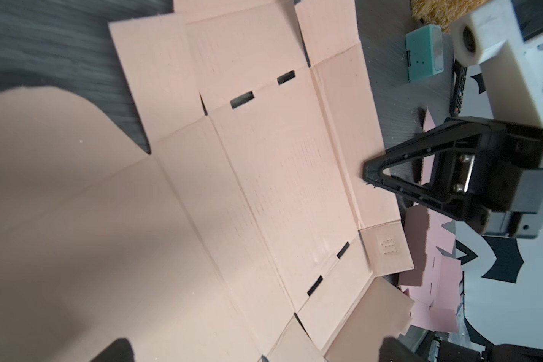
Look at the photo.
Operator: The teal cube clock at pixel (424, 45) lands on which side, left or right, if the image is flipped top-to-bottom?
Robot: Right
Operator: If this photo were flipped top to bottom, which half would the teal cube clock at pixel (424, 45) appear in, left or right?
Robot: Right
